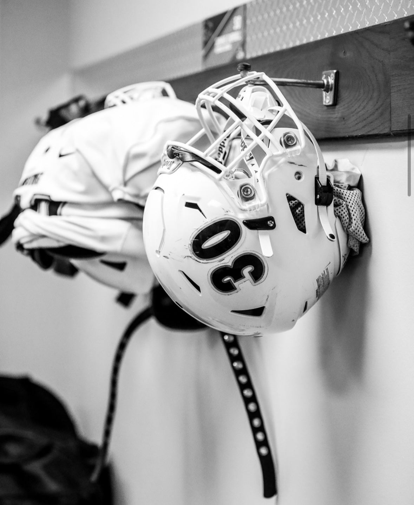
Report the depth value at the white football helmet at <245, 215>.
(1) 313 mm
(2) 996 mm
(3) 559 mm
2
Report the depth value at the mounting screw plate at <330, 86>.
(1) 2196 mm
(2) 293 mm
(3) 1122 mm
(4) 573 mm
3
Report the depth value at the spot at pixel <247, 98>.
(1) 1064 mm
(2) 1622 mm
1
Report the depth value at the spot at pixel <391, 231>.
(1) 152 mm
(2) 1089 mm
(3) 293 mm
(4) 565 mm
2
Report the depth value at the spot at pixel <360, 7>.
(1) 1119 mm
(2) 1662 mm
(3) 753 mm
1
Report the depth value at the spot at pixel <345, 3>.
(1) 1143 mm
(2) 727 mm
1
